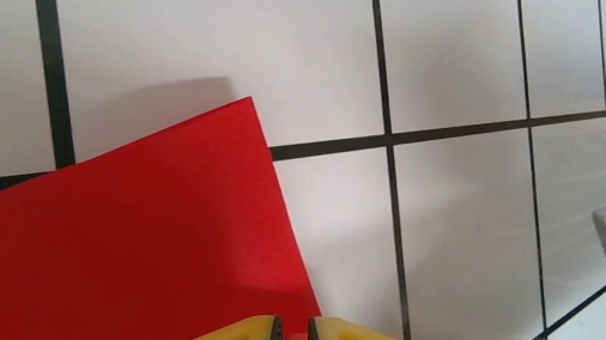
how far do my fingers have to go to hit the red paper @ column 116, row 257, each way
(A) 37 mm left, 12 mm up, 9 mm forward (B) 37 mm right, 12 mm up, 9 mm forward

(A)

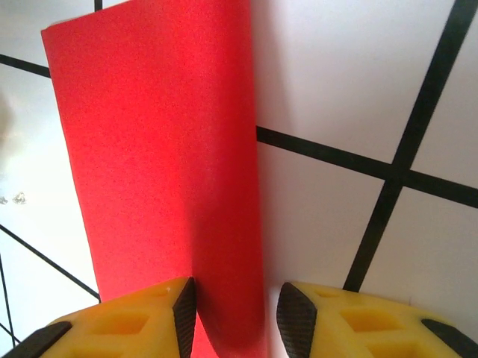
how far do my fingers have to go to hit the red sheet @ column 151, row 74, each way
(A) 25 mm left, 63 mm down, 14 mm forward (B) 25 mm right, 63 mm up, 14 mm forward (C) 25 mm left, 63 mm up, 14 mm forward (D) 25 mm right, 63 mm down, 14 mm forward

(C)

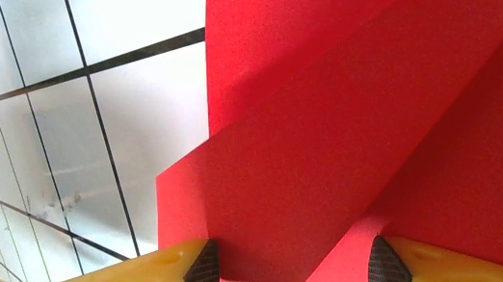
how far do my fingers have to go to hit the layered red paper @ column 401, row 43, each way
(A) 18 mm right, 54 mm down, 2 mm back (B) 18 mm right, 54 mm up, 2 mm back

(B)

